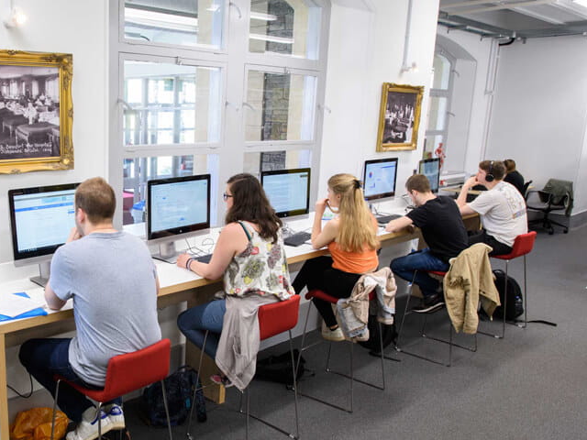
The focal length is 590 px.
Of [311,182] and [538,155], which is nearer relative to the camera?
[311,182]

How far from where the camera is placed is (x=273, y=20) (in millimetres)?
4677

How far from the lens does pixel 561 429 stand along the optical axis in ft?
10.8

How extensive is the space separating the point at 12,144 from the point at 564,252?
676 centimetres

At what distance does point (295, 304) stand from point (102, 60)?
1.58 metres

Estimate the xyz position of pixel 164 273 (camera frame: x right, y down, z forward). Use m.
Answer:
(-0.66, 0.27, 3.01)

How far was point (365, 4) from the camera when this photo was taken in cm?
465

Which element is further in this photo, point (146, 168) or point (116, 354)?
point (146, 168)

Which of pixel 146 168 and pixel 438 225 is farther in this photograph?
pixel 146 168

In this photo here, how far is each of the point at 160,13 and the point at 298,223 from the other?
1743mm

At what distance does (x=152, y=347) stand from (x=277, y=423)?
3.77 feet

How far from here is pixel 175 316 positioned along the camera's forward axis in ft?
11.7

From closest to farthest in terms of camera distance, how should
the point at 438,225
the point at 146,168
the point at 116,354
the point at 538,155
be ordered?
the point at 116,354, the point at 438,225, the point at 146,168, the point at 538,155

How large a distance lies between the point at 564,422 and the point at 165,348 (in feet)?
7.73

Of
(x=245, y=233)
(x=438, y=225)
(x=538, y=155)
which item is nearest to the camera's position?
(x=245, y=233)

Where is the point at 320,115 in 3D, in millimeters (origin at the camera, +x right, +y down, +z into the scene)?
(208, -811, 4592)

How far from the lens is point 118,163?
3.35 metres

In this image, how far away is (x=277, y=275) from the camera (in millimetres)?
2897

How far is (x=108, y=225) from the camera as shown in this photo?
7.64 feet

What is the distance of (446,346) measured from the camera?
4.37m

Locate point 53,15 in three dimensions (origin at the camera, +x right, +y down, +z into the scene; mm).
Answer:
(-1131, -967, 2762)

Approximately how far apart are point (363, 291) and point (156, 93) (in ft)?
8.51

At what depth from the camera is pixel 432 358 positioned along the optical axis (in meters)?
4.14
